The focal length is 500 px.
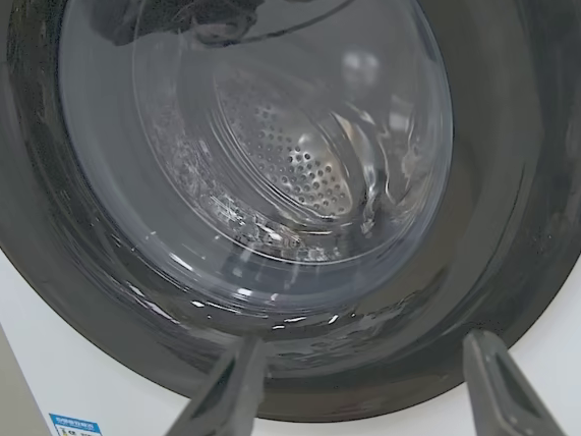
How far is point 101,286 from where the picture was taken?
0.49 meters

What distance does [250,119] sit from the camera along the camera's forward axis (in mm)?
439

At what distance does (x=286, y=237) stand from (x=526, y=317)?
8.53 inches

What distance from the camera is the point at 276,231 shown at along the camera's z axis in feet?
1.52

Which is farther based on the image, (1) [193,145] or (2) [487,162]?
(1) [193,145]

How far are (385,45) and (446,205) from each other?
0.12 m

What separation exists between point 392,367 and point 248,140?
230mm

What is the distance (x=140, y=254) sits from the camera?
19.02 inches

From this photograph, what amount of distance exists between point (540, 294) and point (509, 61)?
0.17m

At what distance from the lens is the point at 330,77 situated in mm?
401

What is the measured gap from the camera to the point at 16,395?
0.91 meters

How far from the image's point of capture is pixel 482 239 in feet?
1.18

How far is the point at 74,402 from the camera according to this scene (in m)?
0.62

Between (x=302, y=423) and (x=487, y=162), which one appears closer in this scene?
(x=487, y=162)

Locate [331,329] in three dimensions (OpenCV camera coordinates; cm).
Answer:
(3.6, 9.8, 43.7)

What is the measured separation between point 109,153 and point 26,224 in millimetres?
98

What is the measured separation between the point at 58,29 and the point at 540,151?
361 millimetres

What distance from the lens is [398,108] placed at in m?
0.38

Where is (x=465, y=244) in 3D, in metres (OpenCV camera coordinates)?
(0.132, 0.019, 0.367)

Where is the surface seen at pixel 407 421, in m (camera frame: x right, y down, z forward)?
(0.115, 0.200, 0.465)
